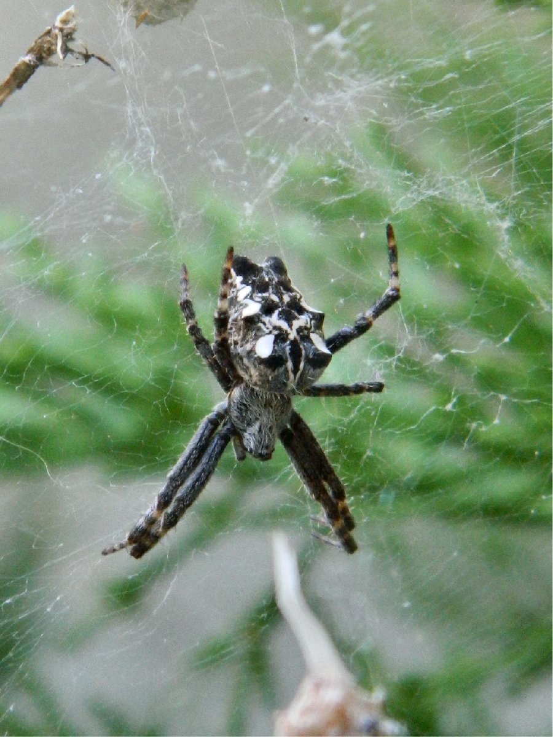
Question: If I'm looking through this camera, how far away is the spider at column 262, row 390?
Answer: 2.3 in

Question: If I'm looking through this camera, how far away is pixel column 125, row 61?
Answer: 2.7 in

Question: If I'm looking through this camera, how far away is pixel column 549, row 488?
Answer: 2.4 in

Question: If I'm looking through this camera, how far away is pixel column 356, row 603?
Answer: 2.7 in

